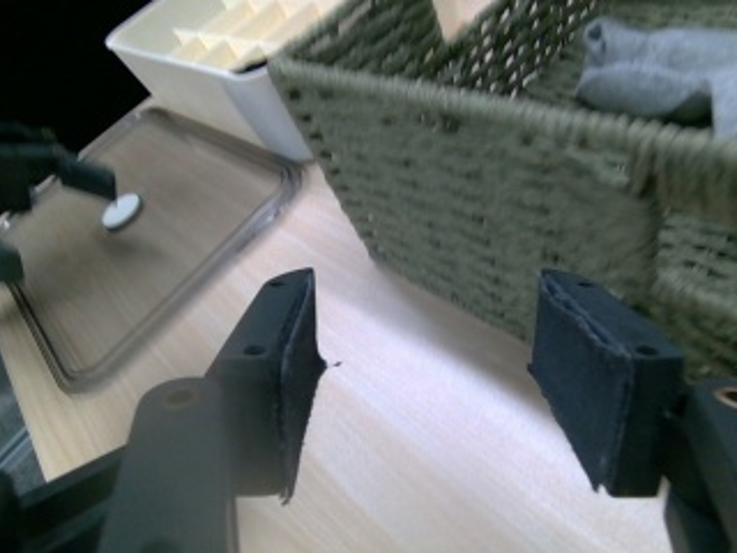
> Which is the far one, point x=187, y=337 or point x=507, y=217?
point x=187, y=337
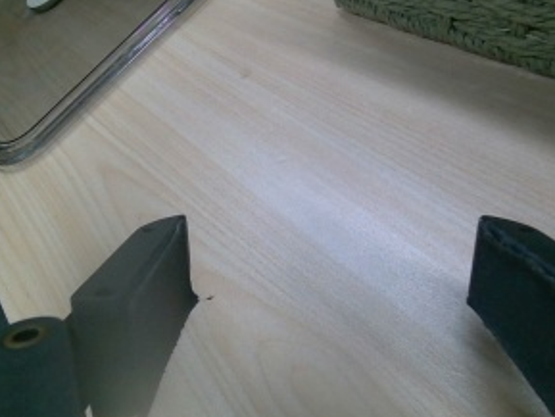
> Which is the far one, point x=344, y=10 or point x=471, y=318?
point x=344, y=10
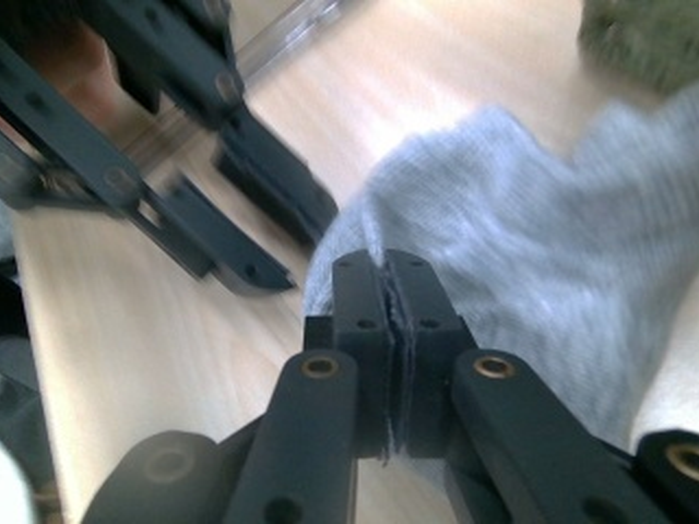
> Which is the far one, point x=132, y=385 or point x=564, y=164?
point x=132, y=385
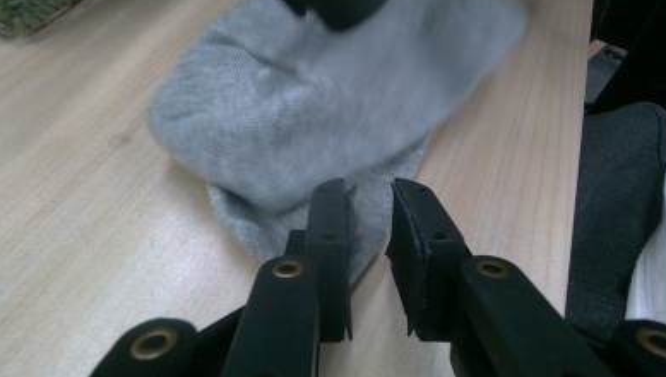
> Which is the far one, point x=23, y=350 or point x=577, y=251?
point x=577, y=251
